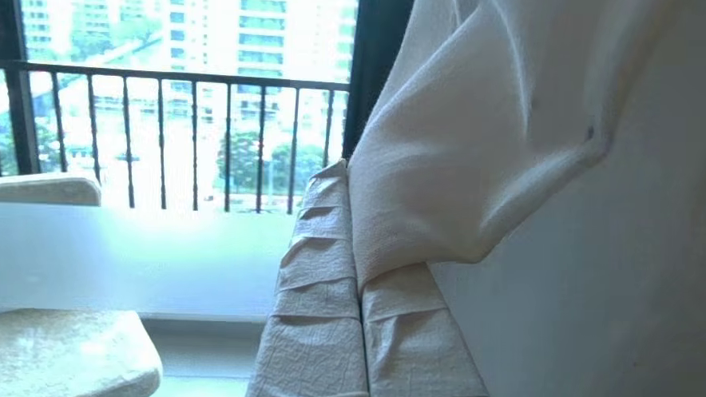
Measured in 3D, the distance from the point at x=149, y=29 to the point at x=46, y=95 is 45 centimetres.
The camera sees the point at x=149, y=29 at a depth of 176 centimetres.
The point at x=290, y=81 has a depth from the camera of 188 centimetres.
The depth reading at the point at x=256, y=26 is 182 centimetres.
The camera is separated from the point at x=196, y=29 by 179 centimetres.
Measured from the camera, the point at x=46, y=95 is 177 centimetres away.
